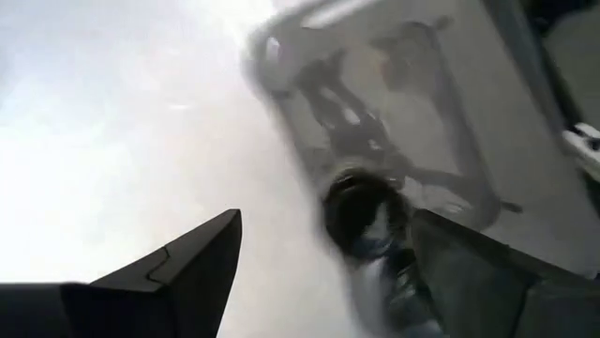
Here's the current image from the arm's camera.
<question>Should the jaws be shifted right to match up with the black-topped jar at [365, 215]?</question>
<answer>Yes</answer>
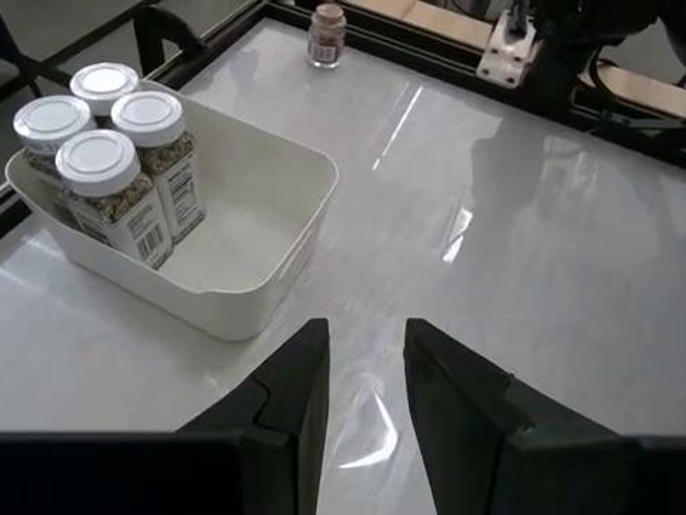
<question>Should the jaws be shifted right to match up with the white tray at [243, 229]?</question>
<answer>No</answer>
